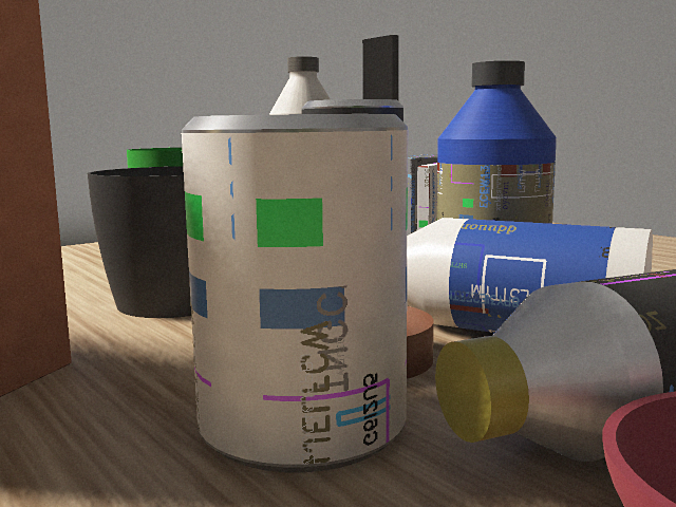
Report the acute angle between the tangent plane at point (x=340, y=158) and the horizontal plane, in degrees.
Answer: 90
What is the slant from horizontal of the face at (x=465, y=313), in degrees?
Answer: 60
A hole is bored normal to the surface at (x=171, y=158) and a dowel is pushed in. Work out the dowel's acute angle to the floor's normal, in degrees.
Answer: 90
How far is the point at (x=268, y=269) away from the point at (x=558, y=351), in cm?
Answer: 8.7
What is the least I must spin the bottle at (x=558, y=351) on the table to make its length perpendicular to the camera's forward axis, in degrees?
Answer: 23
